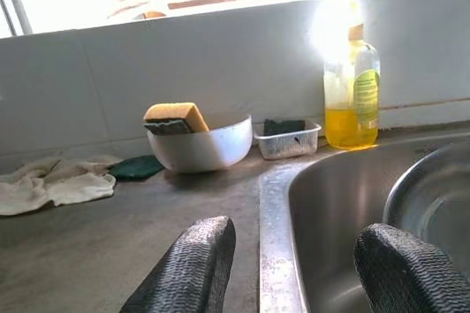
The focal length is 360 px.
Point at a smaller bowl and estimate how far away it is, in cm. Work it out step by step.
Pixel: (214, 149)
Edges: (154, 153), (251, 134)
Size in pixels = sqrt((251 - 154)^2 + (153 - 134)^2) = 99 px
Physical size: about 12.7 cm
Distance from the camera = focal length * physical size / size in pixels = 360 * 12.7 / 99 = 46.2 cm
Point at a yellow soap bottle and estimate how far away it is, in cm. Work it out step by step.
Pixel: (352, 79)
Edges: (352, 26), (352, 148)
Size in pixels = 148 - 26 = 122 px
Physical size: about 15.6 cm
Distance from the camera = focal length * physical size / size in pixels = 360 * 15.6 / 122 = 46.0 cm
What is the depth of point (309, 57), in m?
0.516
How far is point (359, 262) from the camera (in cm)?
10.5
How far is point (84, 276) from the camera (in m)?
0.267
